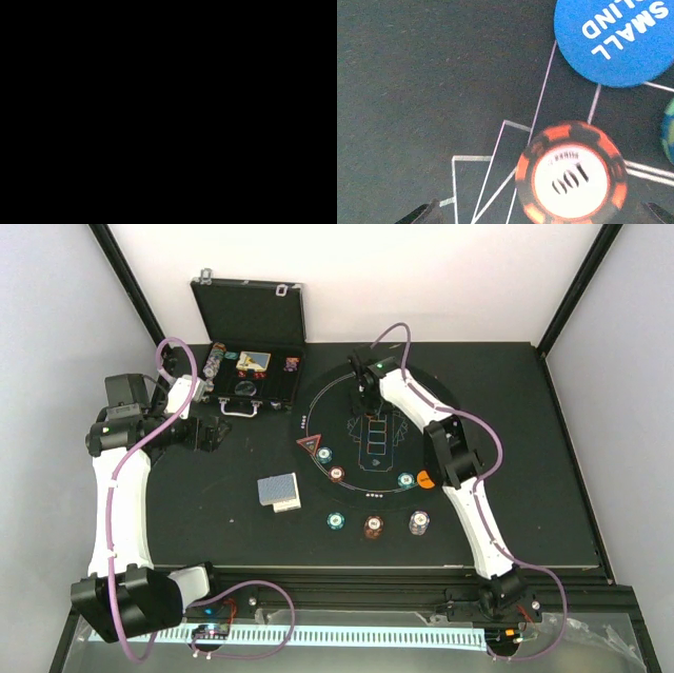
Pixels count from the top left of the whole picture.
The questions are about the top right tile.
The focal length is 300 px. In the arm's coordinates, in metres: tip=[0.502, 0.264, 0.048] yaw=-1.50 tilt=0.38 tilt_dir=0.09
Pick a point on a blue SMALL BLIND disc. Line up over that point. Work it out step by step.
Blue SMALL BLIND disc: pixel (622, 20)
Going straight down, the gripper lands at: (539, 202)
Gap right in the picture ≈ 0.031 m
Gap up in the picture ≈ 0.066 m
Picture right, in the arm's axes = (cos(yaw), sin(yaw)) = (cos(-1.50), sin(-1.50)) = (0.071, -0.997)
Picture up, in the arm's axes = (-sin(yaw), cos(yaw)) = (0.997, 0.071)
Move = gap right × picture right + gap up × picture up = 0.031 × (0.071, -0.997) + 0.066 × (0.997, 0.071) = (0.068, -0.026) m
New position = tip + move = (0.502, 0.264) + (0.068, -0.026) = (0.570, 0.238) m
Length of the move = √(0.068² + (-0.026)²) = 0.073 m
Lined up already (within 0.02 m)? 0.073 ≥ 0.02, so no
